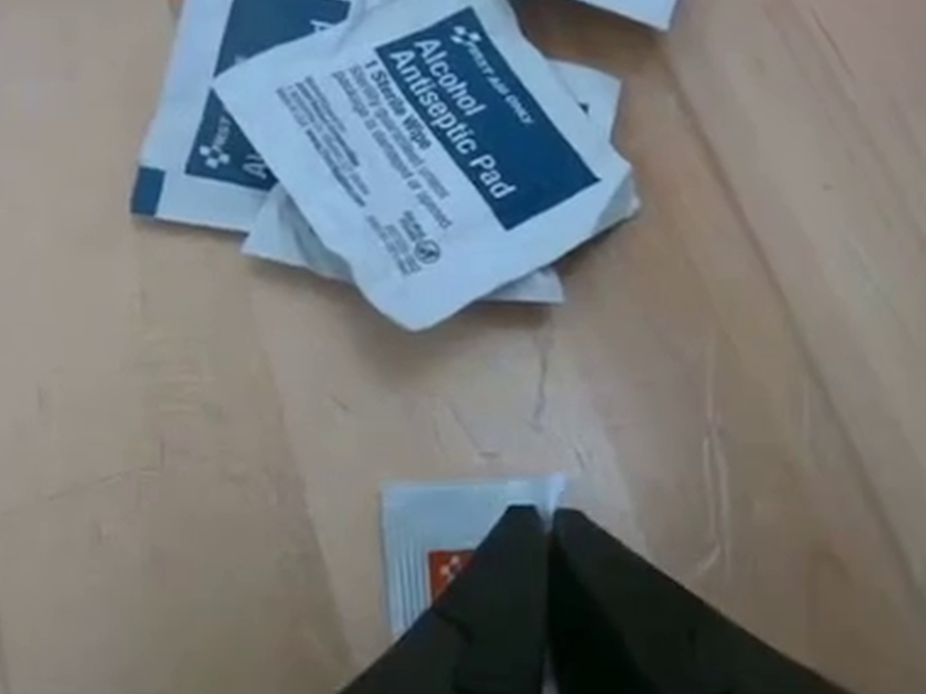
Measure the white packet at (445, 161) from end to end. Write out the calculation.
Physical size ≈ 4.8 cm
Edges: (350, 23), (523, 274)
Apparent size = √((523 - 350)² + (274 - 23)²) = 305 px
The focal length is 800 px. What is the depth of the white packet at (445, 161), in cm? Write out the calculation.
Depth = focal length × physical size / apparent size = 800 × 4.8 / 305 = 12.6 cm
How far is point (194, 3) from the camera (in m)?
0.12
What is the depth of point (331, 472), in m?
0.11
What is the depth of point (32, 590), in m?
0.11
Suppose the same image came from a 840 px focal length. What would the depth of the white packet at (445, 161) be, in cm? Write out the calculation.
Depth = focal length × physical size / apparent size = 840 × 4.8 / 305 = 13.2 cm
